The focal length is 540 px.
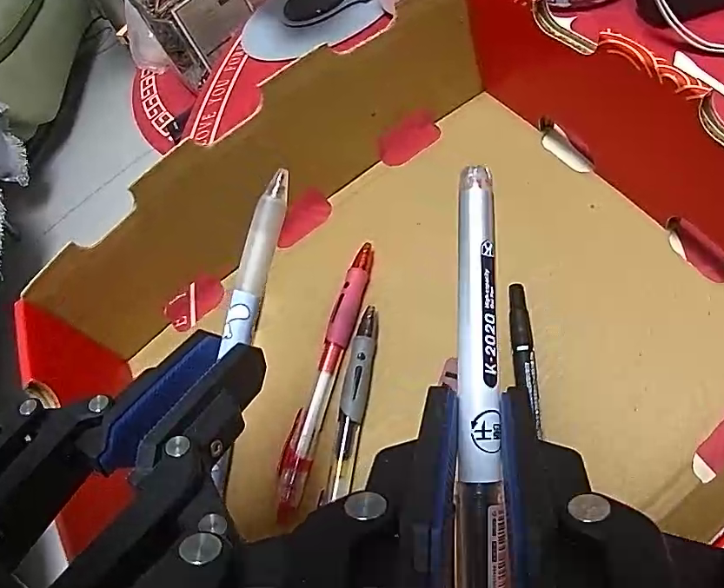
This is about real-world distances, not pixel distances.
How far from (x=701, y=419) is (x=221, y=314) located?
0.247 metres

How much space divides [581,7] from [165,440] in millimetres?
370

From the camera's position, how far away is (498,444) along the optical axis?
10.8 centimetres

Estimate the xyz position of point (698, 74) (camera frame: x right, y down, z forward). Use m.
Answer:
(0.203, -0.138, 0.262)

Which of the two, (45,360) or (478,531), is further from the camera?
(45,360)

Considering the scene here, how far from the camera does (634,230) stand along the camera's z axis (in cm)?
23.1

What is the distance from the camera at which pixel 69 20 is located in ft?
4.816

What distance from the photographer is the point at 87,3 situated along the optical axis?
5.335ft

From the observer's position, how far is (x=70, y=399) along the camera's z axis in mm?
224

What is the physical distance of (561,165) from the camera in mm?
262

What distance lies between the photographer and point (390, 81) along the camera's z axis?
0.269 meters

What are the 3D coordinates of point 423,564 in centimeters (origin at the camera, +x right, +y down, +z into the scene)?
(0.7, 4.0, 7.1)

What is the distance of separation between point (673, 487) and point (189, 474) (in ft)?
0.578

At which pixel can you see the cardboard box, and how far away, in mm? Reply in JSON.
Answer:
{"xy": [647, 367], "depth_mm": 202}

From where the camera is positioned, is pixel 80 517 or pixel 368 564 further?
pixel 80 517

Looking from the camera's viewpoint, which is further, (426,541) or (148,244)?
(148,244)

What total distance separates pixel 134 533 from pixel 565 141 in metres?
0.261

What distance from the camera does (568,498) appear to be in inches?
3.07
